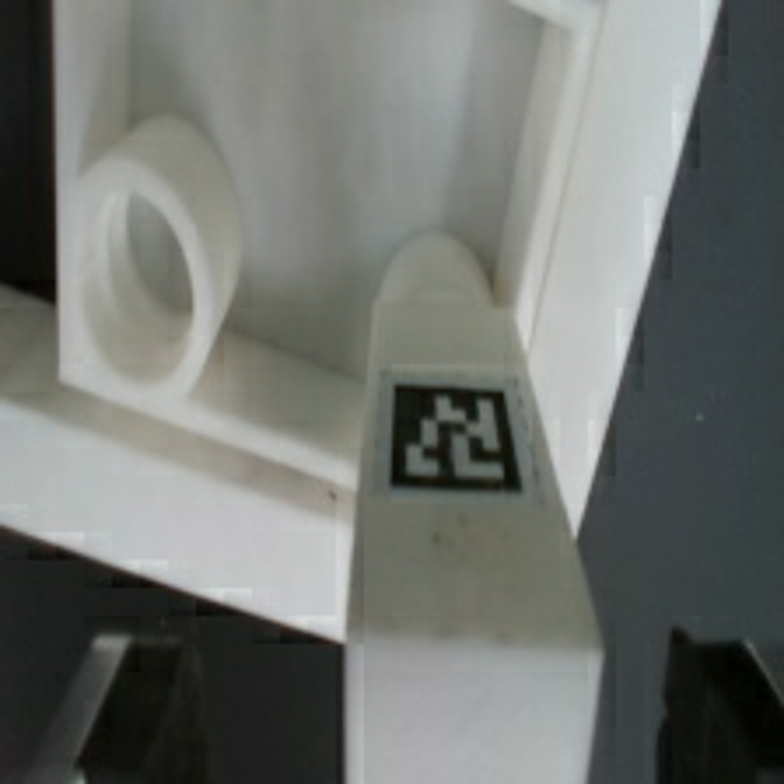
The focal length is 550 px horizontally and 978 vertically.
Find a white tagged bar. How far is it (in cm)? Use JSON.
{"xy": [449, 432], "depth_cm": 9.7}
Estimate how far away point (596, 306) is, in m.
0.123
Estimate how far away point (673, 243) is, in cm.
14.9
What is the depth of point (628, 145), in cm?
11.4
